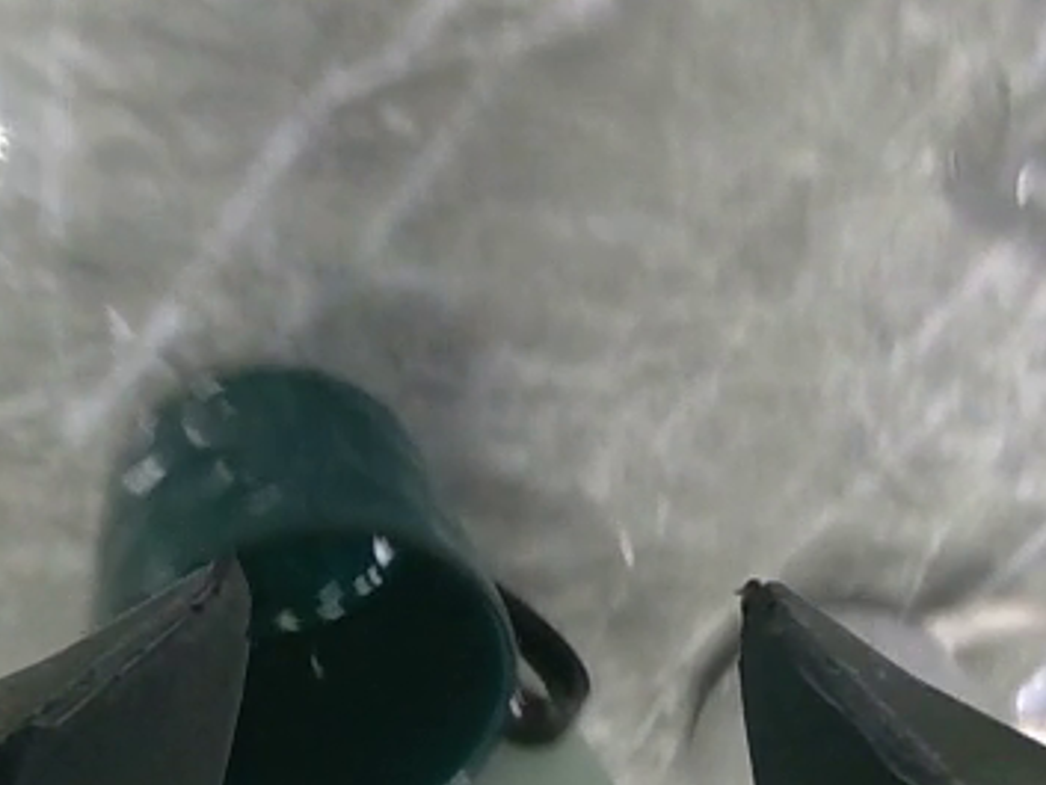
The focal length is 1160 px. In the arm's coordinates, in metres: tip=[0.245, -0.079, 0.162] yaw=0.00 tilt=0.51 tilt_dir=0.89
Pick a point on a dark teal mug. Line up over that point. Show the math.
Dark teal mug: at (386, 688)
Going straight down, the gripper lands at: (305, 245)
Error right in the picture ≈ 0.005 m
Error up in the picture ≈ -0.104 m
Picture right, in the arm's axes = (cos(yaw), sin(yaw)) = (cos(0.00), sin(0.00)) = (1.000, 0.000)
Picture up, in the arm's axes = (-sin(yaw), cos(yaw)) = (0.000, 1.000)
Move = error right × picture right + error up × picture up = 0.005 × (1.000, 0.000) + (-0.104) × (0.000, 1.000) = (0.005, -0.104) m
New position = tip + move = (0.245, -0.079) + (0.005, -0.104) = (0.250, -0.183) m
Length of the move = √(0.005² + (-0.104)²) = 0.104 m
Lined up before moving (within 0.02 m)? 0.104 ≥ 0.02, so no
